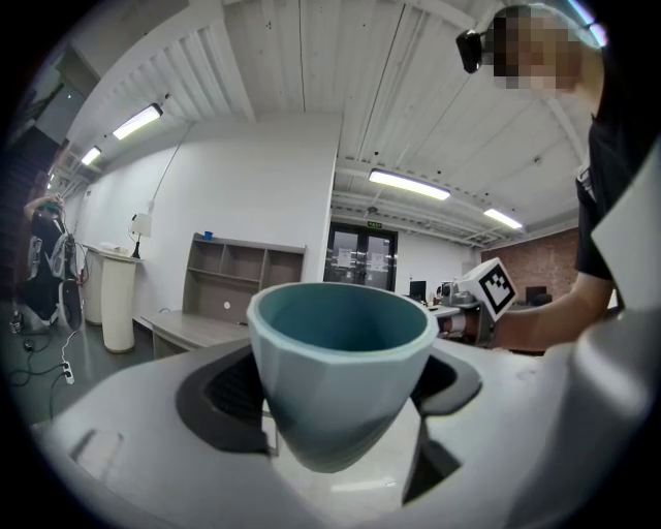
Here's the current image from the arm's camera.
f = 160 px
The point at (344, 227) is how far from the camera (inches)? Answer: ~155.9 inches.
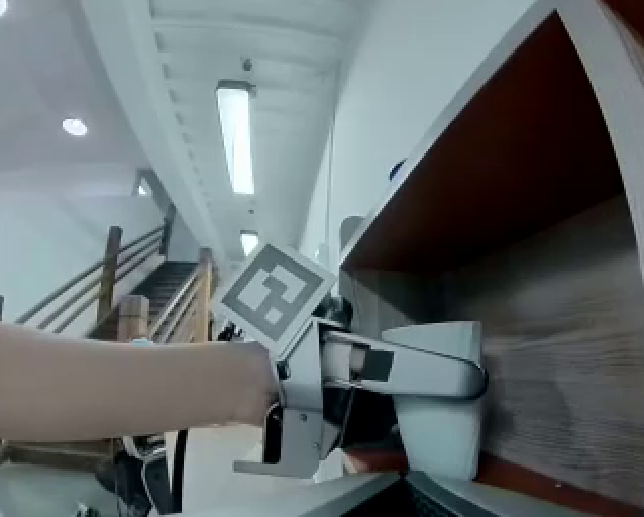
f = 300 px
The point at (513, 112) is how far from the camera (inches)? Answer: ~4.4 inches.
